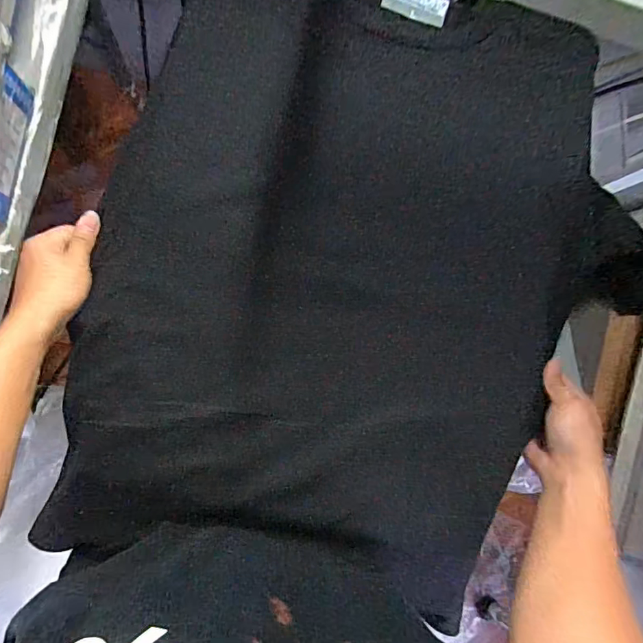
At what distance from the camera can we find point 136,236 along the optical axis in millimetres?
451

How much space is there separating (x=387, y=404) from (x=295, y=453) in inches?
4.41

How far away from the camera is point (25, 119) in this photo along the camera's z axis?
0.512 metres

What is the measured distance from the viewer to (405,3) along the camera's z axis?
48.9 centimetres

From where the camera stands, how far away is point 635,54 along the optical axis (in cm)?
92.1

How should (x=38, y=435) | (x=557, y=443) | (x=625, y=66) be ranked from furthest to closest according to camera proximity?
(x=625, y=66) → (x=38, y=435) → (x=557, y=443)

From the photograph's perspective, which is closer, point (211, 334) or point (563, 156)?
point (211, 334)

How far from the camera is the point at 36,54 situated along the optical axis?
0.533 meters

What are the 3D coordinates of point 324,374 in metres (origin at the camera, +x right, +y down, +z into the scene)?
(0.001, 0.058, 0.482)

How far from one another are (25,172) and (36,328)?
0.268 m

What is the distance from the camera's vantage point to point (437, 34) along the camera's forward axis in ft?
1.632

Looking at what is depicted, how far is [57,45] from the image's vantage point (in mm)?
541

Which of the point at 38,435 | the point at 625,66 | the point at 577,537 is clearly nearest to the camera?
the point at 577,537

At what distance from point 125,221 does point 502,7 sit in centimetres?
42.6

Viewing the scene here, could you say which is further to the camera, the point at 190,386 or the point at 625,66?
the point at 625,66

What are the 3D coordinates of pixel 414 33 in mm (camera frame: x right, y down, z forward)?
(87, -279, 492)

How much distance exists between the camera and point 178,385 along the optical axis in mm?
442

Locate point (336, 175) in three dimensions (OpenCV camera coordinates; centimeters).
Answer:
(1.1, -14.7, 49.0)

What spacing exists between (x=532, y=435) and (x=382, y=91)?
38.5 cm

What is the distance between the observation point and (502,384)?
1.670 ft

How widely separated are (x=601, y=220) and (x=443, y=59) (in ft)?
0.799

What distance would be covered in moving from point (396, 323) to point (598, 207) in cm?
25.1

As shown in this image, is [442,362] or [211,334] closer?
[211,334]
